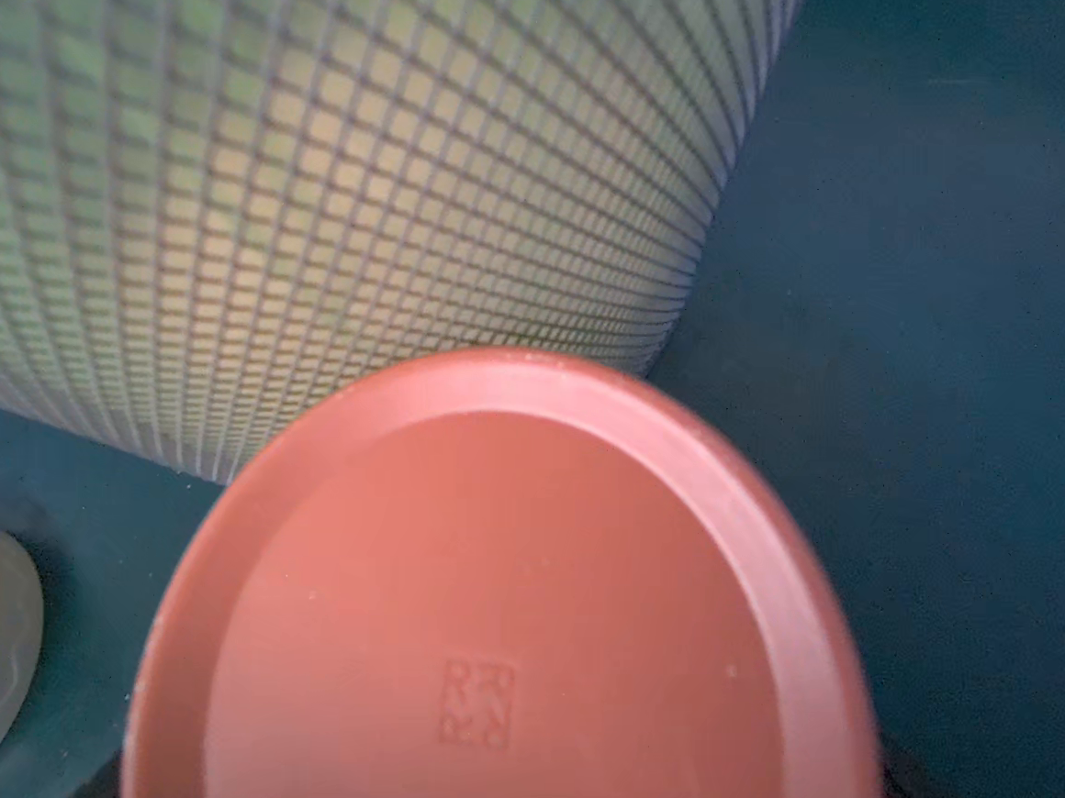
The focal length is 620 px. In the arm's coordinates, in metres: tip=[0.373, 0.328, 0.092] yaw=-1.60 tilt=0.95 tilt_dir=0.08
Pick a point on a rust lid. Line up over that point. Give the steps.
Rust lid: pixel (502, 661)
Going straight down, the gripper lands at: (490, 724)
Error right in the picture ≈ 0.006 m
Error up in the picture ≈ 0.006 m
Picture right, in the arm's axes = (cos(yaw), sin(yaw)) = (cos(-1.60), sin(-1.60)) = (-0.029, -1.000)
Picture up, in the arm's axes = (-sin(yaw), cos(yaw)) = (1.000, -0.029)
Move = error right · picture right + error up · picture up = 0.006 · (-0.029, -1.000) + 0.006 · (1.000, -0.029) = (0.006, -0.006) m
Goal = tip + move = (0.373, 0.328) + (0.006, -0.006) = (0.379, 0.322) m
Distance to move = √(0.006² + (-0.006)²) = 0.008 m
Lined up before the move (within 0.02 m)? 0.008 < 0.02, so yes
